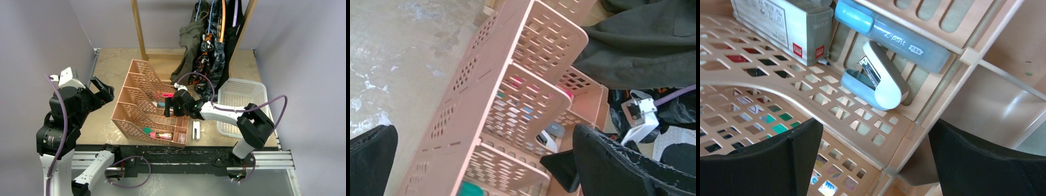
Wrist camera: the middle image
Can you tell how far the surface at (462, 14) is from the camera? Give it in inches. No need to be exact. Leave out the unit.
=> 22
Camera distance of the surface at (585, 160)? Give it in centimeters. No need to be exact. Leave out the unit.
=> 13
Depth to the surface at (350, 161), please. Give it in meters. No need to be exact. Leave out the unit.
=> 0.10
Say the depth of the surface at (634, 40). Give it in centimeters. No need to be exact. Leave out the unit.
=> 50
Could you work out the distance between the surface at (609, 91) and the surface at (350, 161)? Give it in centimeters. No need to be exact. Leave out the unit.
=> 65
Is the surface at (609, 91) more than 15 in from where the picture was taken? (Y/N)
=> Y
